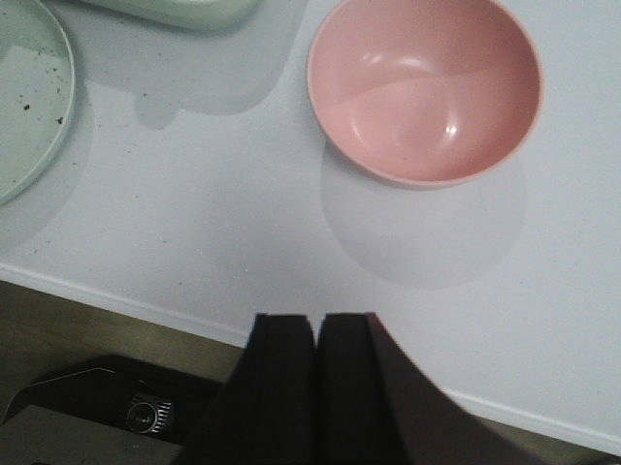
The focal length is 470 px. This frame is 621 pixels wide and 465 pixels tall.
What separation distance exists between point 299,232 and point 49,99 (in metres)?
0.190

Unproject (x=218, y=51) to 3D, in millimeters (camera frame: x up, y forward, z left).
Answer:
(121, 339, 68)

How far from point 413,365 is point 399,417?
1.6 cm

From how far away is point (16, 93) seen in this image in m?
0.322

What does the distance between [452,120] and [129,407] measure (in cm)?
93.3

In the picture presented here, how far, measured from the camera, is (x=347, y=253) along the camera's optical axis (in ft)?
0.988

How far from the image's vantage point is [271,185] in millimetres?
313

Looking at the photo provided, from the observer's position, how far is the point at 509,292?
29.5 cm

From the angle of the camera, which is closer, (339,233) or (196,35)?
(339,233)

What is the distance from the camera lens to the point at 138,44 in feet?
1.114

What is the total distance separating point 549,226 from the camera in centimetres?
30.6

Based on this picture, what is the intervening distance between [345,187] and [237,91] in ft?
0.337

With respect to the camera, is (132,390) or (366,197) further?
(132,390)

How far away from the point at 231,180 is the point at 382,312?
0.425 feet

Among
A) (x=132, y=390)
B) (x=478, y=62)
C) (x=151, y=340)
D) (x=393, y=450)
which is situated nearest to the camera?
(x=393, y=450)

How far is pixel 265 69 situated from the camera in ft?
1.103

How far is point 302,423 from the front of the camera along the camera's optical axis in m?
0.073

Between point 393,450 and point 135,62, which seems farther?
point 135,62

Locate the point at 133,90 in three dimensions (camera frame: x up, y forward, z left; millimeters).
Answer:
(91, 330, 125)

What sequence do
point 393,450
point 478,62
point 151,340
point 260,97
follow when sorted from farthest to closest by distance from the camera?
point 151,340 > point 260,97 > point 478,62 > point 393,450

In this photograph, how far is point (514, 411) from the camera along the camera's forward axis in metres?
0.278

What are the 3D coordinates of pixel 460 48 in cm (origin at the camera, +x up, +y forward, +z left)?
(11.2, 30.7, -9.4)

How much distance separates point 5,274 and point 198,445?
0.287 meters
